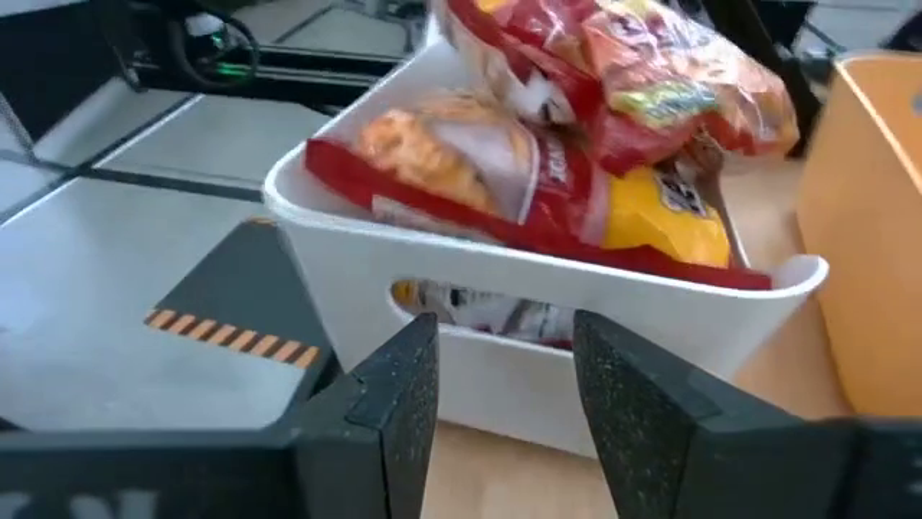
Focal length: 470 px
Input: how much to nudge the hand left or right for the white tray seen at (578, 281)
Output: 1.7 cm right
